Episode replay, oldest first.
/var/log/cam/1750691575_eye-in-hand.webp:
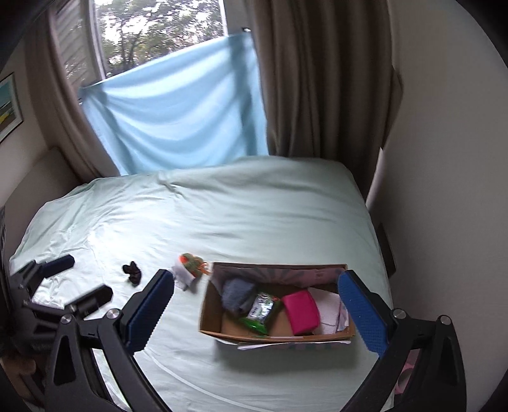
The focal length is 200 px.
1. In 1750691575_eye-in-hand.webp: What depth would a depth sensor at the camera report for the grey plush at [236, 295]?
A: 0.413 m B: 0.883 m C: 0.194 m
A
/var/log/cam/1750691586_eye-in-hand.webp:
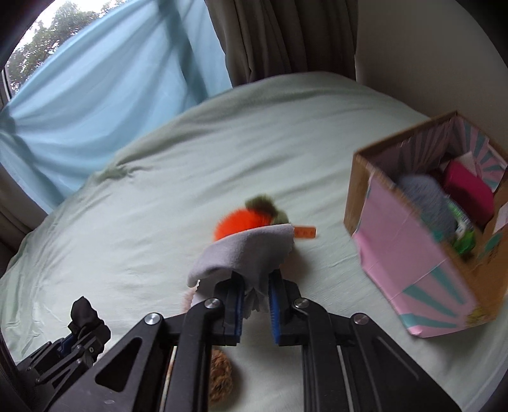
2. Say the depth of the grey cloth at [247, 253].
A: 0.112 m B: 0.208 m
A
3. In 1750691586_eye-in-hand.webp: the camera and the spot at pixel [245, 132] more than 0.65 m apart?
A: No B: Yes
A
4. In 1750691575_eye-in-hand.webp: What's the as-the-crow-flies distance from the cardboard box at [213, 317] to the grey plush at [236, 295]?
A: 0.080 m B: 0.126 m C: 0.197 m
A
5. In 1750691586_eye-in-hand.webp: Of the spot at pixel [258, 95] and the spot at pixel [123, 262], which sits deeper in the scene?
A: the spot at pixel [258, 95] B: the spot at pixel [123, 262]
A
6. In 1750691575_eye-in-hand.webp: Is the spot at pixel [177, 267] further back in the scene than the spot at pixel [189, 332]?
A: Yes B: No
A
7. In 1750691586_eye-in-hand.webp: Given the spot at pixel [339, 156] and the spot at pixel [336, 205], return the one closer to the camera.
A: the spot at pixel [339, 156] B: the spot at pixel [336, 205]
B
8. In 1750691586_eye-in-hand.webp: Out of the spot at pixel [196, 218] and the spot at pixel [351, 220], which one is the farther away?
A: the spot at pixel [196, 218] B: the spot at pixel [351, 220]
A
